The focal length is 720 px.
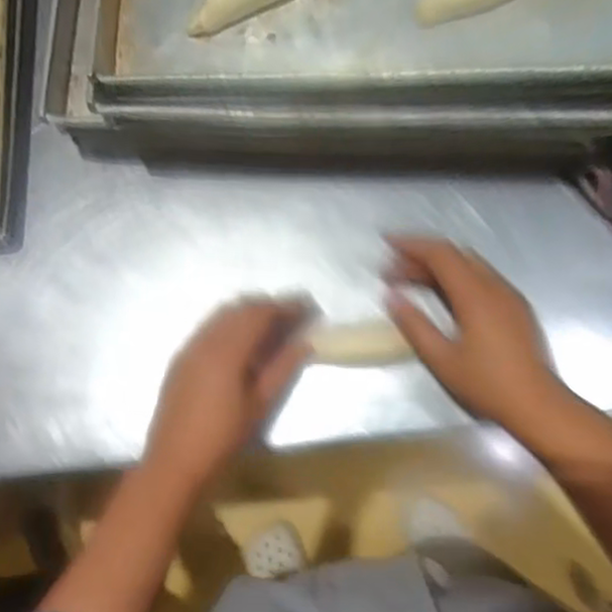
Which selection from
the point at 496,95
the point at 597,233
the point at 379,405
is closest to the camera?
the point at 496,95

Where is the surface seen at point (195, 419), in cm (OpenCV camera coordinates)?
(-6.9, 7.1, 43.8)

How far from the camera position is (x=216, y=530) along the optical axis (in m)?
1.224

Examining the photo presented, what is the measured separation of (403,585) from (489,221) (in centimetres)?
32.3

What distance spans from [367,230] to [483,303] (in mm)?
129

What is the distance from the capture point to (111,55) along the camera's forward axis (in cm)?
48.2

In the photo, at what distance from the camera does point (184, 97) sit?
1.549ft

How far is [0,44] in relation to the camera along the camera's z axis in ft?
1.788

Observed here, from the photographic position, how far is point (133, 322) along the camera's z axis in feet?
1.730

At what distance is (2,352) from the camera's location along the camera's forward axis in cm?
52.7

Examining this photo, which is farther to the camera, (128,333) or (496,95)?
(128,333)

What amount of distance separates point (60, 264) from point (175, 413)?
172mm

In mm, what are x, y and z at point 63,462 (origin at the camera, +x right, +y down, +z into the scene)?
(-177, 114, 507)

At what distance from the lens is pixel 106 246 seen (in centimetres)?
53.5

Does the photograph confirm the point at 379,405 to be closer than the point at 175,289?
No

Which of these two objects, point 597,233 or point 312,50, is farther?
point 597,233

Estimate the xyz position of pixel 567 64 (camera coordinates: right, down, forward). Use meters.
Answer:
(0.155, -0.143, 0.446)

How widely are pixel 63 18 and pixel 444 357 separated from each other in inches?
14.08

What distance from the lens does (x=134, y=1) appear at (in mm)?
493

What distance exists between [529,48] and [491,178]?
9.5cm

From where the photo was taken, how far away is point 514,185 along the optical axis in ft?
1.716

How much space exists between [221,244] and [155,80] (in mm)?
123

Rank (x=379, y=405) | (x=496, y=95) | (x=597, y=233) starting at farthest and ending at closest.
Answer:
(x=379, y=405) → (x=597, y=233) → (x=496, y=95)
